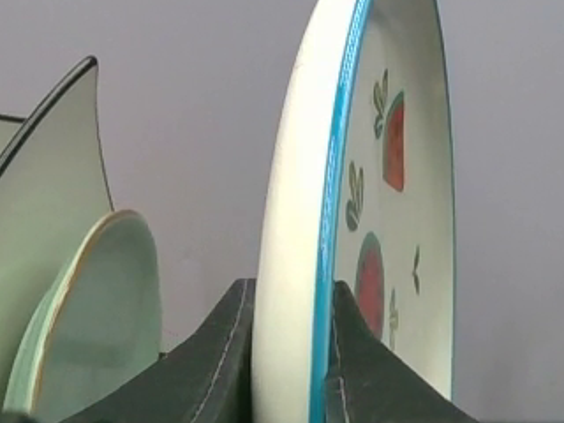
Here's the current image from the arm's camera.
Relative to the camera, pixel <173, 118> sits at a depth of 23.5 inches.
The depth of pixel <30, 46> is 25.0 inches.
Of the two, pixel <78, 214> and pixel <194, 205>, the farther is pixel <194, 205>.
The scene depth at pixel <494, 11> is 17.9 inches.
In this image, the depth of pixel <480, 129> is roughly 19.1 inches.
Pixel <545, 372> is at a depth of 20.8 inches.
